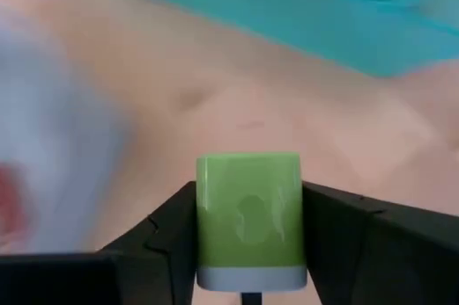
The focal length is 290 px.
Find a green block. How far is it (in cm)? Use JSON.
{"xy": [249, 212], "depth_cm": 8.1}
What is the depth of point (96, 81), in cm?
17.9
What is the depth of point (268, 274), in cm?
7.7
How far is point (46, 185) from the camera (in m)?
0.175
